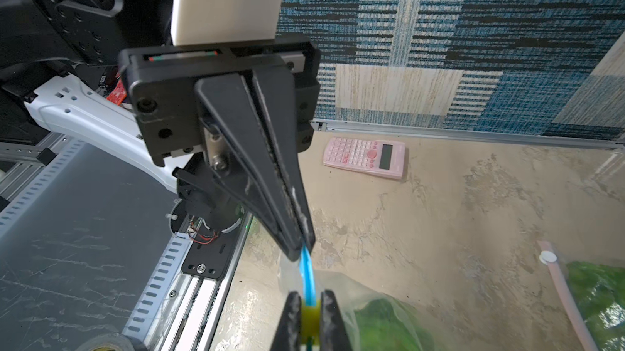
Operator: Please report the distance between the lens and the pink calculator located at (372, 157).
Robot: 51.1 cm
